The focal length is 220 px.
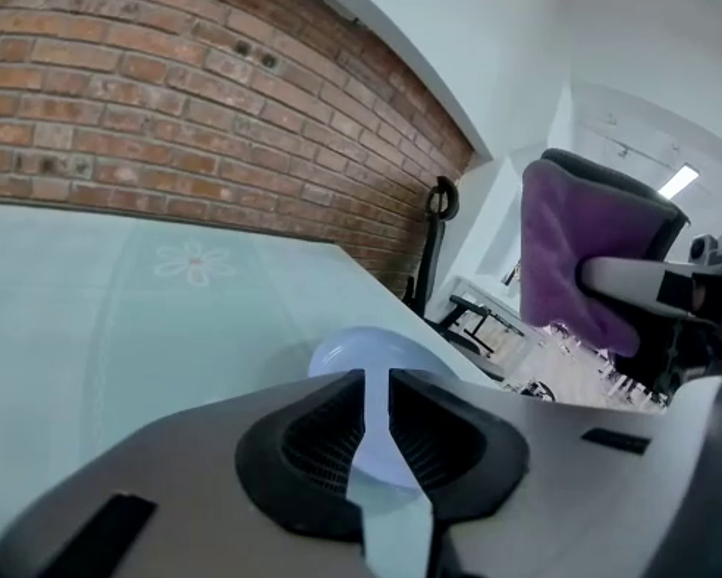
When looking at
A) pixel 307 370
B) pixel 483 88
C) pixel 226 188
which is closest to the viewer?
pixel 307 370

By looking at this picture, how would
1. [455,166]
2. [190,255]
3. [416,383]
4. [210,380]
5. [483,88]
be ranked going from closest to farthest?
[416,383] → [210,380] → [190,255] → [483,88] → [455,166]

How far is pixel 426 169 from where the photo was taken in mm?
867

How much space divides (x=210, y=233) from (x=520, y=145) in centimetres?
131.8

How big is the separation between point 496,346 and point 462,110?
8.164 feet

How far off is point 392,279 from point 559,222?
3.626 ft

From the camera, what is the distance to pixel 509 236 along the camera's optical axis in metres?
1.778

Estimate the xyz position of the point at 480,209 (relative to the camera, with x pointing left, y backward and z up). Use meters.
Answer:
(-0.613, -0.991, 0.402)

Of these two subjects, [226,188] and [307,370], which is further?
[226,188]

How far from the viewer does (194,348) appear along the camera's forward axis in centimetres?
23.8

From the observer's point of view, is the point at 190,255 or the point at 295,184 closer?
the point at 190,255

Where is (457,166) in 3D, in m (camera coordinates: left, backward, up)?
(-0.499, -0.978, 0.632)

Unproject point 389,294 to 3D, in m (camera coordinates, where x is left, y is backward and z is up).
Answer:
(-0.078, -0.604, -0.015)

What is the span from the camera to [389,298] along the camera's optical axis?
57.9cm

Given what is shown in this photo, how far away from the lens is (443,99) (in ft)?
1.941

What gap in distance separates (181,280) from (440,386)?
39.9cm

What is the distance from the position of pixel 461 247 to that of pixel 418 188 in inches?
15.46

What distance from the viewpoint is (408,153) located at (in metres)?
0.761

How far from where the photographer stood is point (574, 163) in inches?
3.76

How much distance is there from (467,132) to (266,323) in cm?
106.1

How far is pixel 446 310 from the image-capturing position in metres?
1.329

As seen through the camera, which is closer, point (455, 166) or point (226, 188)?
point (226, 188)

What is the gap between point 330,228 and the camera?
765mm
